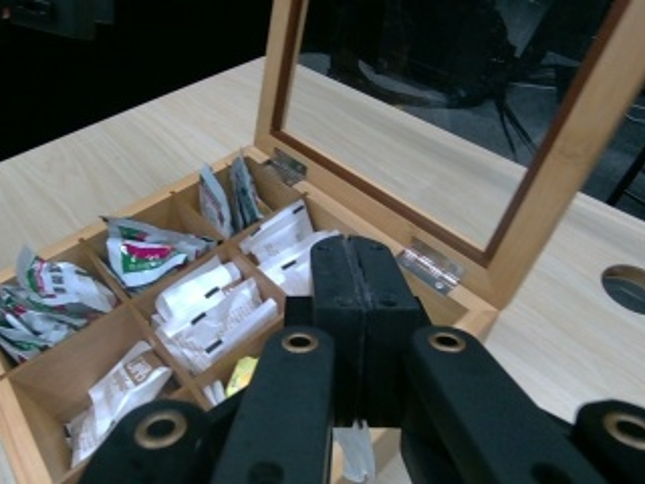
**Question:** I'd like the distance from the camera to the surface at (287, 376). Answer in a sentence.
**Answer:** The camera's distance to the surface at (287, 376) comes out to 63 millimeters.

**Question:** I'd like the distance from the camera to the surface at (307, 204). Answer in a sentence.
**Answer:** The camera's distance to the surface at (307, 204) comes out to 316 millimeters.

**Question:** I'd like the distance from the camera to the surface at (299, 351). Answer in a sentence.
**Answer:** The camera's distance to the surface at (299, 351) comes out to 69 millimeters.

